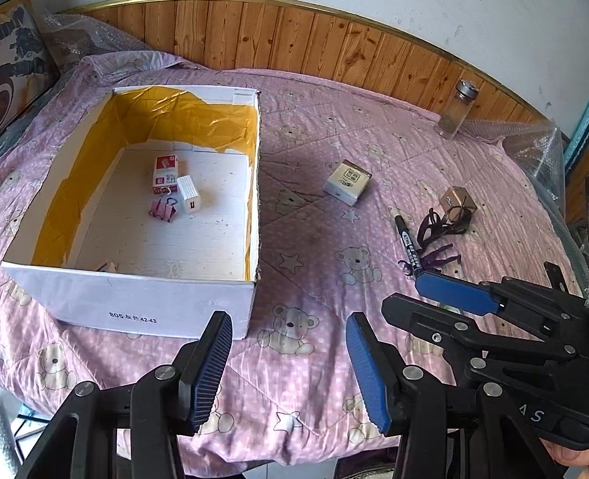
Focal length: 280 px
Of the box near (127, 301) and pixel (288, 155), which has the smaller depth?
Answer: the box near (127, 301)
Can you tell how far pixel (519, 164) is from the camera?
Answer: ~798 millimetres
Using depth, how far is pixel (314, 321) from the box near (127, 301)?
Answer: ~195 millimetres
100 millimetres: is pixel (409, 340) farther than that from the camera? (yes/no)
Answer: yes
